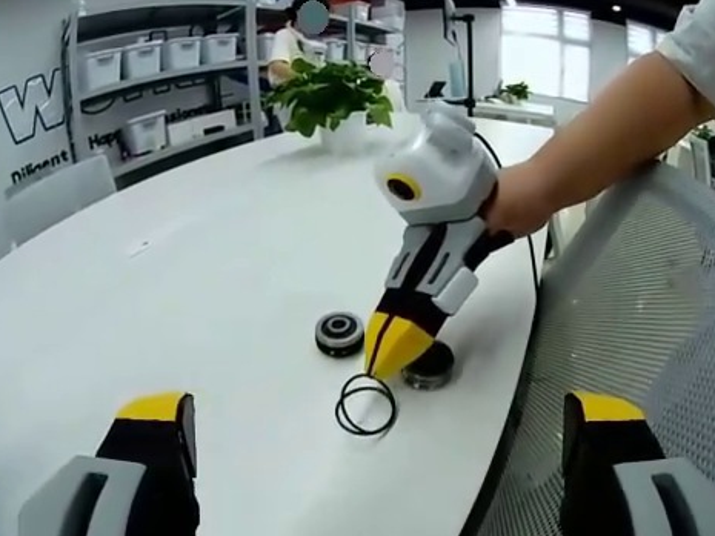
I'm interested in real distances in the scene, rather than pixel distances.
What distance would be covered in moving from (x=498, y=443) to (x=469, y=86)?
2214 mm

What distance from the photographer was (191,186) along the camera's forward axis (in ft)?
2.563

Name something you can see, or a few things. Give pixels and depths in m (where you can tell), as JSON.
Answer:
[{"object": "wheel", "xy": [337, 330], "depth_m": 0.270}, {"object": "rings", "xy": [366, 406]}]

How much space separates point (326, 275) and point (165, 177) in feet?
2.885

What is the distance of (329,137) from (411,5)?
5.428 m

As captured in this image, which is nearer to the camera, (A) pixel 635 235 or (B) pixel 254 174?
(A) pixel 635 235

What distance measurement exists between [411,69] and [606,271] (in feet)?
18.838

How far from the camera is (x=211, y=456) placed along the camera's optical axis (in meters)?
0.190

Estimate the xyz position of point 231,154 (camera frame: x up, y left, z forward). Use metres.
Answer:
(0.419, 0.486, 1.114)

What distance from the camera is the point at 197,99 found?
2394 mm

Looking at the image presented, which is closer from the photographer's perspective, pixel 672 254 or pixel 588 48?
pixel 672 254

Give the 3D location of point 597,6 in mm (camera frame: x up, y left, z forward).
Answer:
(4079, -3607, 2722)

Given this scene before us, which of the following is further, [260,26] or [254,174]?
[260,26]

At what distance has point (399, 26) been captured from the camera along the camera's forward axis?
3644mm

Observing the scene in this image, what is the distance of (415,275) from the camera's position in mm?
250

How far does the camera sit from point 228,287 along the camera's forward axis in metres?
0.371

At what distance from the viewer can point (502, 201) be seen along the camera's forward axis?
9.08 inches

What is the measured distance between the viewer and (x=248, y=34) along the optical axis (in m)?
1.968
